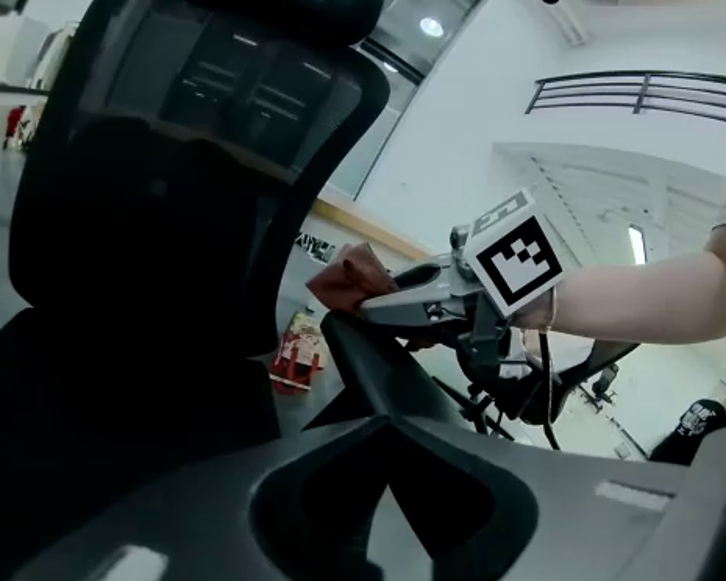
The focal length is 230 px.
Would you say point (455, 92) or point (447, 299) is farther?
point (455, 92)

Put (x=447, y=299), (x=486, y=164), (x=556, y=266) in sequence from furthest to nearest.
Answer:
(x=486, y=164) → (x=447, y=299) → (x=556, y=266)

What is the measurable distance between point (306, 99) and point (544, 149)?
3.009 m

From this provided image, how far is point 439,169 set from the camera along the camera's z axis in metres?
2.687

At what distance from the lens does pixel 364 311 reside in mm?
242

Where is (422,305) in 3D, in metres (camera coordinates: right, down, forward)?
(0.053, 0.013, 0.208)

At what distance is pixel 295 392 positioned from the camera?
95.2 centimetres

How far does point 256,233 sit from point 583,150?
2844mm

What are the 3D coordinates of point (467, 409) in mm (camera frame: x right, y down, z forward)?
(553, 642, 1100)

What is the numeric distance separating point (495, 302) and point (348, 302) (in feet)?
0.483

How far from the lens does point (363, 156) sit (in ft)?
8.938

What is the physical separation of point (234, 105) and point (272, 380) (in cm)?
93.0

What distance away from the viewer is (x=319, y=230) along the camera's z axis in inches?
16.12

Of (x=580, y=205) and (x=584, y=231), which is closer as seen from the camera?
(x=580, y=205)

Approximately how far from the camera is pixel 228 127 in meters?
0.265

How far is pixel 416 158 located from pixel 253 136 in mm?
2809

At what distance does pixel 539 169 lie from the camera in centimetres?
283.5

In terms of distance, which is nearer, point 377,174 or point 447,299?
point 447,299

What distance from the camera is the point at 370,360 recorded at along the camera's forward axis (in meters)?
0.197

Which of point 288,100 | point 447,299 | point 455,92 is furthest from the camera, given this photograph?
point 455,92

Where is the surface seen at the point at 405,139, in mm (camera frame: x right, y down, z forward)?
(463, -1775, 2491)

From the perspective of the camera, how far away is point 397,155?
256.4 cm

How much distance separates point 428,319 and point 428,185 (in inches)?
117.34
